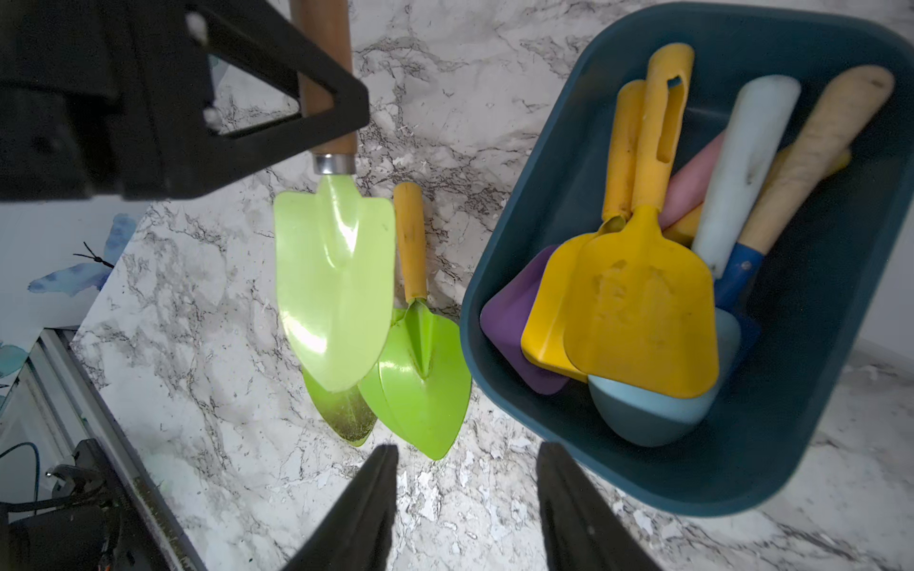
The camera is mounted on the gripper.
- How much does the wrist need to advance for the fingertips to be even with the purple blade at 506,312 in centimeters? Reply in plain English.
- That'd be 11.8cm.
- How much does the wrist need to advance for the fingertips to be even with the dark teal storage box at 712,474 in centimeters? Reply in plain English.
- That'd be 3.8cm.
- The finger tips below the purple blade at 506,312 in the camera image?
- Yes.
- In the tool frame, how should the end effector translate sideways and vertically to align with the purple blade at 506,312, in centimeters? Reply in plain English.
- You'd move 3.0cm right and 2.2cm down.
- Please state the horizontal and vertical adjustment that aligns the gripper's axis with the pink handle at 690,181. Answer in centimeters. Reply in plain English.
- It's 13.9cm right and 5.3cm up.
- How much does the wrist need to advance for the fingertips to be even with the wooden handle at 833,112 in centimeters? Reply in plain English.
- That'd be 11.4cm.
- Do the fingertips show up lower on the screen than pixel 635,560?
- No.
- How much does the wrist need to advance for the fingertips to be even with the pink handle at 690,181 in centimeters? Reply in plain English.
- That'd be 13.9cm.
